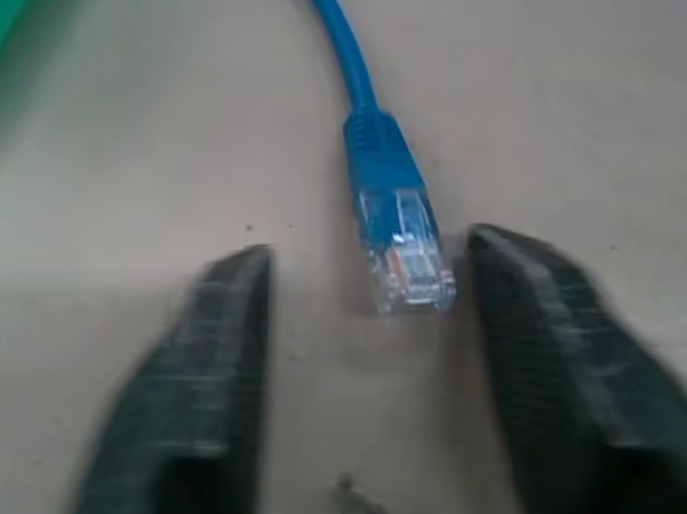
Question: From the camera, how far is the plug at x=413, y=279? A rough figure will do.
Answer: 4 in

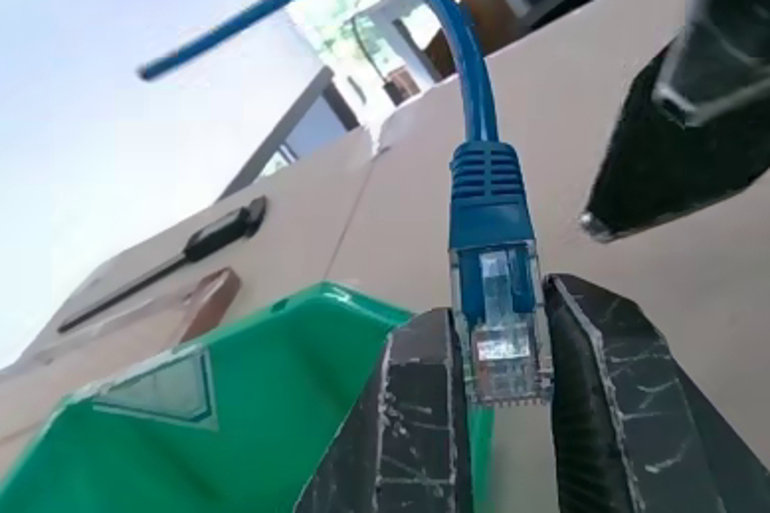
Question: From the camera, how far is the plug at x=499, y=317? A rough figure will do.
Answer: 4 in

